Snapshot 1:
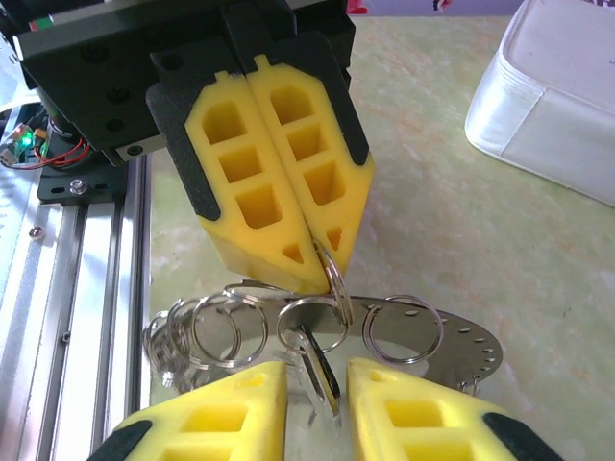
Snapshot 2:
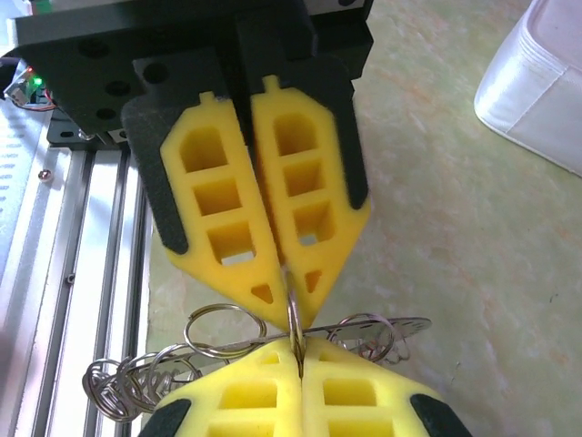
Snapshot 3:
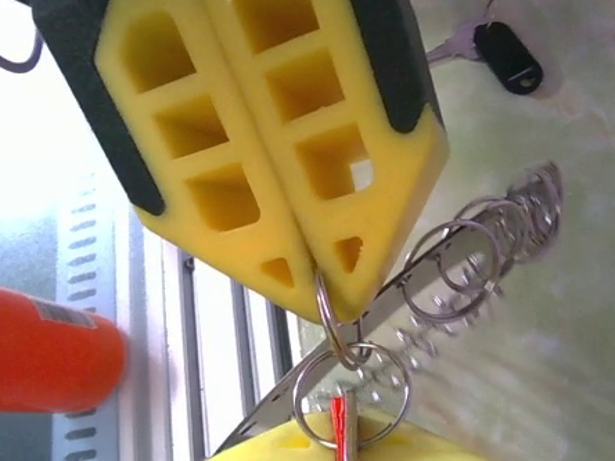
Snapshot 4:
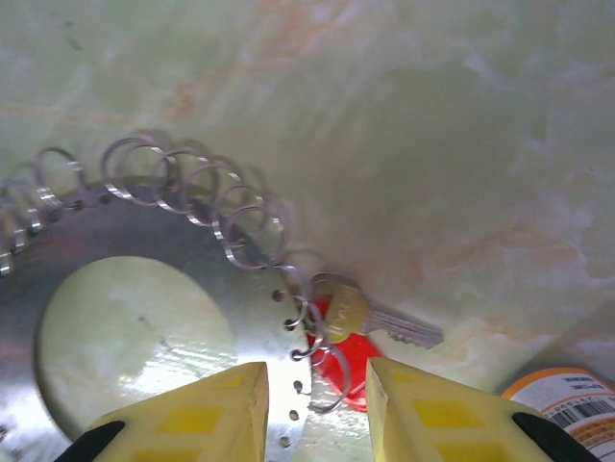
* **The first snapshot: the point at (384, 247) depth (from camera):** 0.332 m
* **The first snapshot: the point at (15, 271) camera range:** 0.285 m
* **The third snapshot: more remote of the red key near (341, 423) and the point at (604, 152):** the point at (604, 152)
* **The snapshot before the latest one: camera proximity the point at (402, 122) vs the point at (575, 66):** the point at (402, 122)
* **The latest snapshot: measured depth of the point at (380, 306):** 0.140 m
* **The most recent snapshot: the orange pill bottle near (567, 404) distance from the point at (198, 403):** 0.107 m
